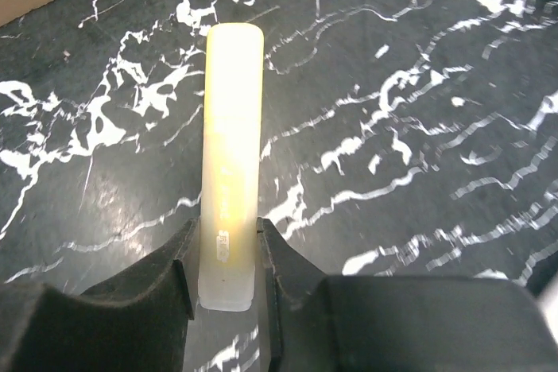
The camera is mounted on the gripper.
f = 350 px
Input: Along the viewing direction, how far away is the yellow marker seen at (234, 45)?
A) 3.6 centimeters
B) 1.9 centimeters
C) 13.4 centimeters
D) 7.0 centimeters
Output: C
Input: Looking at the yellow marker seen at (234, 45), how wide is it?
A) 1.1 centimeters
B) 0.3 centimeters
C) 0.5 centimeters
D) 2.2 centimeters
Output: D
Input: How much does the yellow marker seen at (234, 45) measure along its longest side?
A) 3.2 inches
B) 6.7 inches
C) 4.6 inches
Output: C
